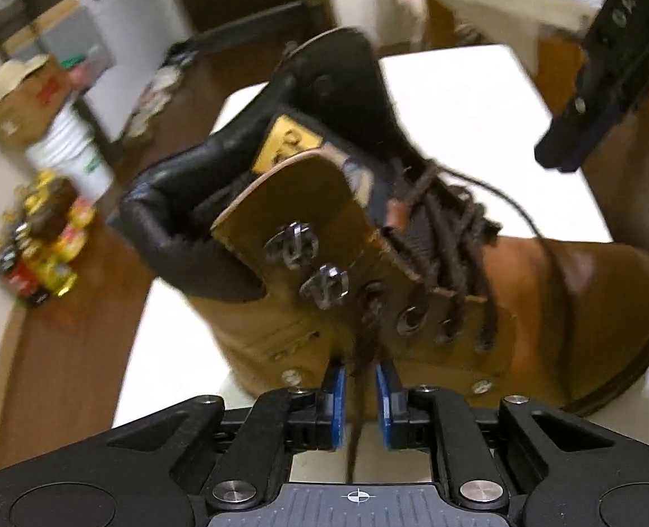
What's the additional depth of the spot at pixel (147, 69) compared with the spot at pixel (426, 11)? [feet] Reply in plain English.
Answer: I'd say 5.1ft.
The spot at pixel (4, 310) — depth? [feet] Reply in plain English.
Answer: 4.9ft.
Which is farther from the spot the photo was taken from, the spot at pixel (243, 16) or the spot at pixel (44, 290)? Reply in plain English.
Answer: That would be the spot at pixel (243, 16).
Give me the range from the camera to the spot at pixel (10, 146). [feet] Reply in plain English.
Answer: That's 5.3ft.
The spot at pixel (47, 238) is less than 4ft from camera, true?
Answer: No
